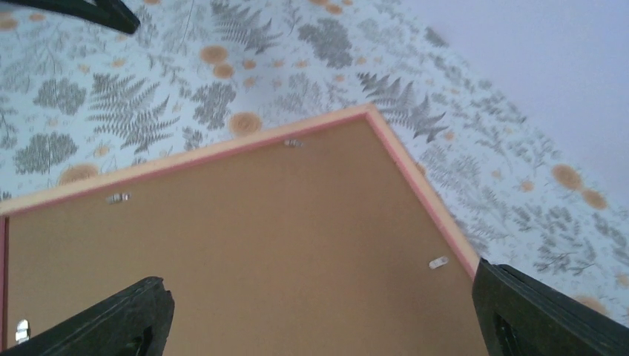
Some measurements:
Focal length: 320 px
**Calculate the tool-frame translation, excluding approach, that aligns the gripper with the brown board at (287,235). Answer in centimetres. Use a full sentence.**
To line the gripper up with the brown board at (287,235) in its own frame, it should move 3.7 centimetres to the left and 12.3 centimetres down.

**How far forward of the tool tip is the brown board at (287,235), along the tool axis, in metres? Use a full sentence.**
Projected onto the approach axis, the distance from the fingertips to the brown board at (287,235) comes to 0.204 metres.

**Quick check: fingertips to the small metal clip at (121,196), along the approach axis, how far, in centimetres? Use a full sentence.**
The small metal clip at (121,196) lies ahead of the gripper tips, along the gripper axis, by 22.5 centimetres.

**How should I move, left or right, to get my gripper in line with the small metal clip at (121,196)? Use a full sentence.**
Relative to my fingers, the small metal clip at (121,196) is on my left.

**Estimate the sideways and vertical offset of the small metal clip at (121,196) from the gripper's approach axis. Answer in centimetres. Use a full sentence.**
To center the small metal clip at (121,196) on the tool axis, the gripper moves 21.9 centimetres to the left and 9.1 centimetres down.

